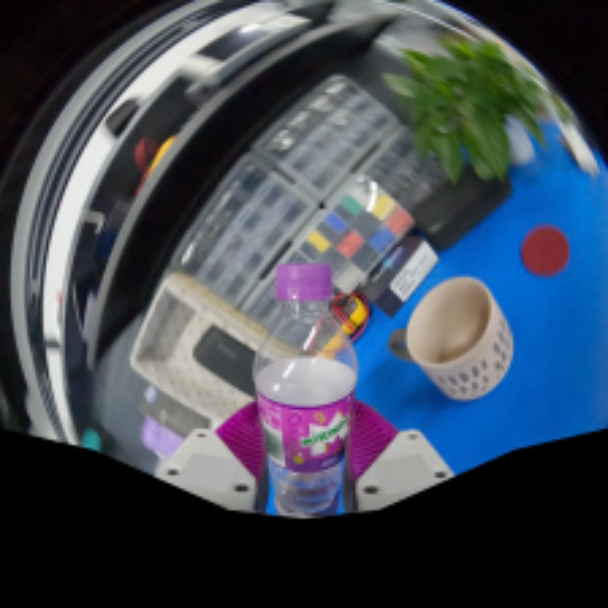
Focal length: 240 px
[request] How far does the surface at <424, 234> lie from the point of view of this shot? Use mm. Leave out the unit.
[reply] 359
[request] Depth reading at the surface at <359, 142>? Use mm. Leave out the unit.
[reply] 388
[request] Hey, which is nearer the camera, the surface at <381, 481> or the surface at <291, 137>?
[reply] surface at <381, 481>
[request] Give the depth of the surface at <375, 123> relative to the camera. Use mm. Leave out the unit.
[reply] 372
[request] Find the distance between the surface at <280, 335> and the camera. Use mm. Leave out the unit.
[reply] 110
